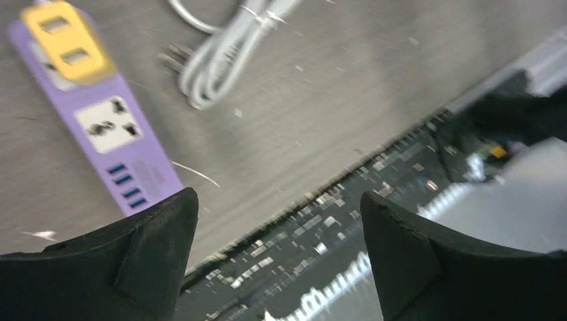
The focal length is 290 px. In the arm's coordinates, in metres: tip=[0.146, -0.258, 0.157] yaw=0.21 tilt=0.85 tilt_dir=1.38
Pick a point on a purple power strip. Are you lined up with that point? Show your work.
Purple power strip: at (99, 110)
Going straight down, the gripper lands at: (220, 166)
Error right in the image ≈ -0.094 m
Error up in the image ≈ 0.049 m
Image right, in the arm's axes = (cos(yaw), sin(yaw)) = (cos(0.21), sin(0.21)) = (0.978, 0.208)
Image up, in the arm's axes = (-sin(yaw), cos(yaw)) = (-0.208, 0.978)
Move = error right × image right + error up × image up = -0.094 × (0.978, 0.208) + 0.049 × (-0.208, 0.978) = (-0.102, 0.028) m
Target = tip + move = (0.146, -0.258) + (-0.102, 0.028) = (0.044, -0.230) m
Distance to move = √((-0.102)² + 0.028²) = 0.106 m
Lined up (within 0.02 m)? 0.106 ≥ 0.02, so no
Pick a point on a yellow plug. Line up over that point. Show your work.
Yellow plug: at (63, 33)
Going straight down, the gripper lands at: (220, 166)
Error right in the image ≈ -0.101 m
Error up in the image ≈ 0.088 m
Image right, in the arm's axes = (cos(yaw), sin(yaw)) = (cos(0.21), sin(0.21)) = (0.978, 0.208)
Image up, in the arm's axes = (-sin(yaw), cos(yaw)) = (-0.208, 0.978)
Move = error right × image right + error up × image up = -0.101 × (0.978, 0.208) + 0.088 × (-0.208, 0.978) = (-0.117, 0.065) m
Target = tip + move = (0.146, -0.258) + (-0.117, 0.065) = (0.029, -0.193) m
Distance to move = √((-0.117)² + 0.065²) = 0.134 m
Lined up to begin with (within 0.02 m)? 0.134 ≥ 0.02, so no
